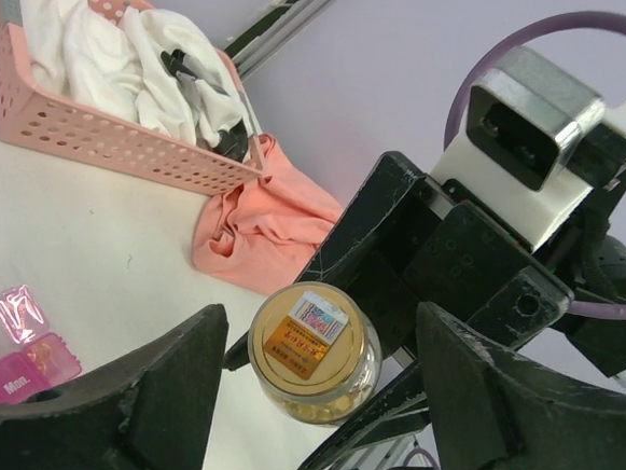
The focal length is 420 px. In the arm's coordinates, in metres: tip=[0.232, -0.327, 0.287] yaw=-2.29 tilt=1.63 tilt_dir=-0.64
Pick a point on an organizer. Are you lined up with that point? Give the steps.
Organizer: pixel (36, 119)
Spot straight below the gripper: (319, 312)
Offset right in the image ≈ -0.114 m
Offset up in the image ≈ 0.244 m
Image right, in the arm's axes = (cos(yaw), sin(yaw)) = (cos(-2.29), sin(-2.29)) = (-0.659, -0.752)
Image up, in the arm's axes = (-sin(yaw), cos(yaw)) = (0.752, -0.659)
Move = offset right * image right + offset up * image up = -0.114 * (-0.659, -0.752) + 0.244 * (0.752, -0.659) = (0.259, -0.075) m
New position = tip + move = (0.232, -0.327) + (0.259, -0.075) = (0.491, -0.402) m
Length of the move = sqrt(0.259^2 + (-0.075)^2) = 0.270 m
Lined up (within 0.02 m)? 0.270 >= 0.02, so no
